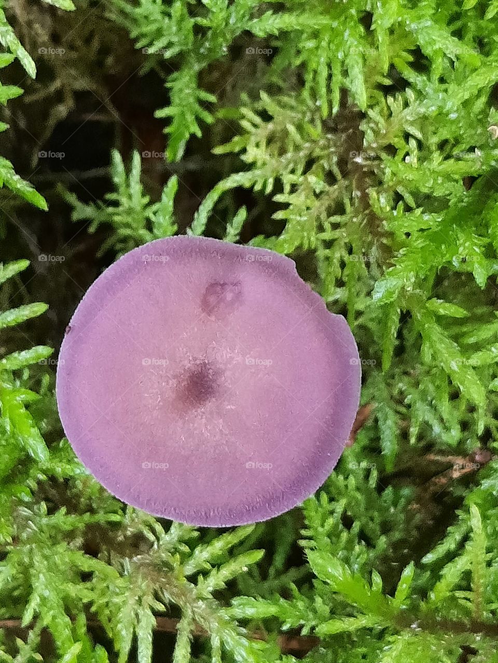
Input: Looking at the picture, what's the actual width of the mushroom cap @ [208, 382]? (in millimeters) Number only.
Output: 35
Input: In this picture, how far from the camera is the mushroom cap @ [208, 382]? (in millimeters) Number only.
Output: 105
